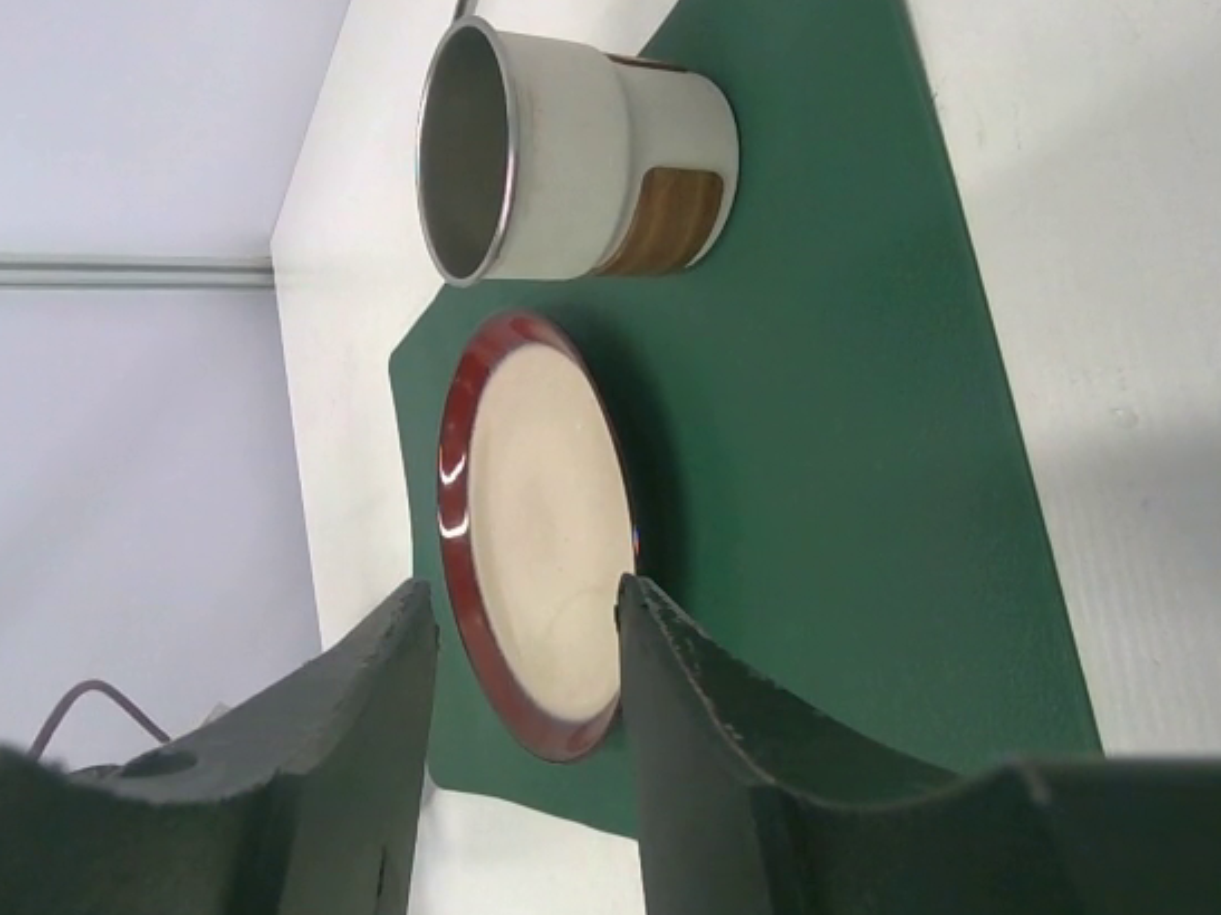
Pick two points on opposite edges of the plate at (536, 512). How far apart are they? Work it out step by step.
Actual size ≈ 19.5 cm
Opposite edges: (503, 316), (571, 759)
Apparent size = √((571 - 503)² + (759 - 316)²) = 448 px
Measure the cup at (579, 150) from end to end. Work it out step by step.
Actual size ≈ 10.5 cm
Opposite edges: (418, 150), (737, 150)
Apparent size = 737 - 418 = 319 px
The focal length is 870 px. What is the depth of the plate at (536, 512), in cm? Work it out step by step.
Depth = focal length · actual size / apparent size = 870 · 19.5 / 448 = 37.9 cm
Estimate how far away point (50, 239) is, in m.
0.902
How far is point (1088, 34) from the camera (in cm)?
17.8
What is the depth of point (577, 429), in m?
0.362
